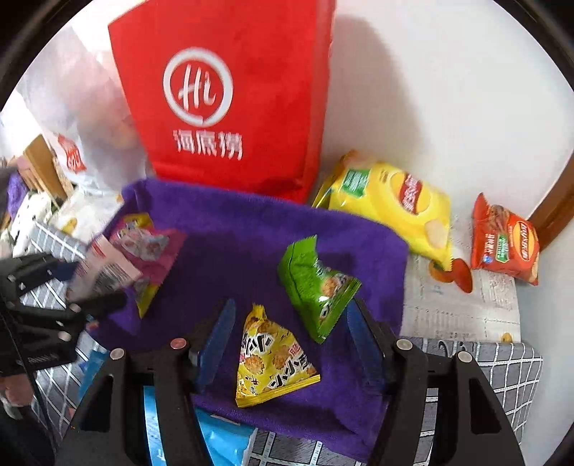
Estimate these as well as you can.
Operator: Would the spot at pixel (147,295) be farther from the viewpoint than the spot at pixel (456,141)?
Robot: no
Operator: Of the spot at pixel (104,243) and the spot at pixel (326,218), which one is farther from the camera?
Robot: the spot at pixel (326,218)
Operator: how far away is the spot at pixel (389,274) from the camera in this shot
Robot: 18.9 cm
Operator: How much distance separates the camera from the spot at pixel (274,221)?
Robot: 23.9 cm
